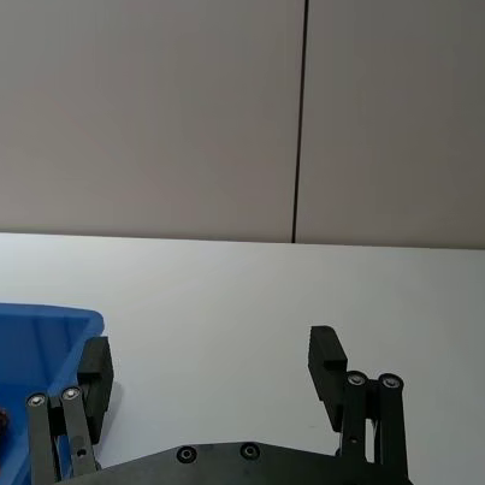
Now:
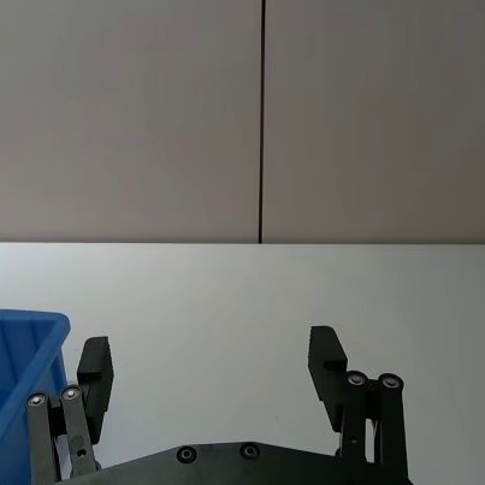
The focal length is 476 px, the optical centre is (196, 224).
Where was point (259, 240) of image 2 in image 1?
[292, 239]
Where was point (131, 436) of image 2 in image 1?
[164, 440]
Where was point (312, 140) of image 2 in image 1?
[352, 138]
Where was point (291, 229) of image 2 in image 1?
[327, 229]
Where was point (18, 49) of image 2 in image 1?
[54, 40]
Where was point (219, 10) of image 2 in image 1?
[261, 1]
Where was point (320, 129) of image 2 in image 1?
[362, 127]
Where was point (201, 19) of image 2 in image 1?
[242, 11]
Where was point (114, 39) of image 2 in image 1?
[152, 30]
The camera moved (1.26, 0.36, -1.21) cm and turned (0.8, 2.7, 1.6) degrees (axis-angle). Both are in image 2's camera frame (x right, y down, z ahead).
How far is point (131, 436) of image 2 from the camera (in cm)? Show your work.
Same point in image 1: (164, 440)
Lens distortion: small
With the camera's turn undone = (164, 440) rotated by (-0.8, -2.7, -1.6) degrees = (147, 450)
Shift in x = 147 − 131 = 16 px
Pixels from centre = 147 − 196 = -49 px
Depth = (focal length × move right − pixels from centre × move ahead) ÷ shift = (476 × 1.26 − (-49) × (-1.21)) ÷ 16 = (599.76 − 59.29) ÷ 16 = 540.47 ÷ 16 = 33.8 cm
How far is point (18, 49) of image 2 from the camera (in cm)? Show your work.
Same point in image 1: (54, 40)
Lens distortion: small
With the camera's turn undone = (54, 40) rotated by (-0.8, -2.7, -1.6) degrees = (25, 49)
Shift in x = 25 − 18 = 7 px, too small to triangulate
Depth ≈ 53.9 cm
